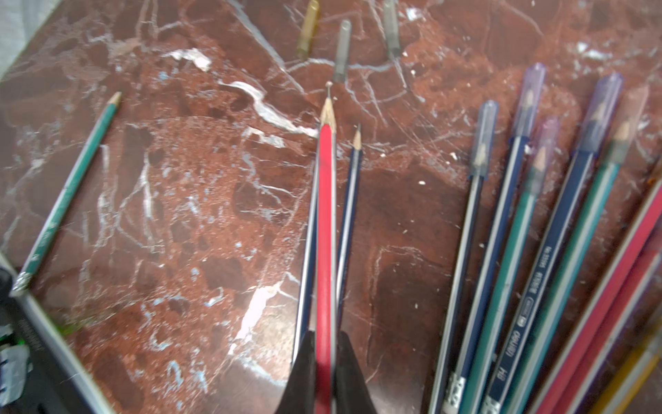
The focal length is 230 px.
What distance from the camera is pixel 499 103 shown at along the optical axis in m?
0.149

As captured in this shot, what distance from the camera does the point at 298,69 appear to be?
18.5 cm

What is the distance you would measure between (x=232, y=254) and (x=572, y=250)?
200mm

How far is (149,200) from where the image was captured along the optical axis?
189 mm

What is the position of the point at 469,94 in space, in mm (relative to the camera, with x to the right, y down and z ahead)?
(97, -71, 154)

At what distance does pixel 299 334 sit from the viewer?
0.140 metres

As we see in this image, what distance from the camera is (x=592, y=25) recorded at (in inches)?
5.80

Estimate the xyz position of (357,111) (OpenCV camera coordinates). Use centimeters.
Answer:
(2.4, -6.6, 16.8)

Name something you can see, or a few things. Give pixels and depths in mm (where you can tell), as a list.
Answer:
- dark blue pencil (349, 201): 151 mm
- red pencil (326, 214)
- bare green pencil (71, 186): 202 mm

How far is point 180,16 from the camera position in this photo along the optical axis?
22.2 centimetres

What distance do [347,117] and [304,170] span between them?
47 mm

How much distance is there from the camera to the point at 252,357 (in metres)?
0.150

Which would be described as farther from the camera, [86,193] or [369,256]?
[86,193]

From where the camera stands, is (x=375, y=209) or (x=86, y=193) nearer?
(x=375, y=209)

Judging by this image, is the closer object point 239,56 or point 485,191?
point 485,191

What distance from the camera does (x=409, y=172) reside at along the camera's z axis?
152 millimetres

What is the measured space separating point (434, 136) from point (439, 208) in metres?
0.045

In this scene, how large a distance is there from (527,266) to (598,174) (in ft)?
0.195
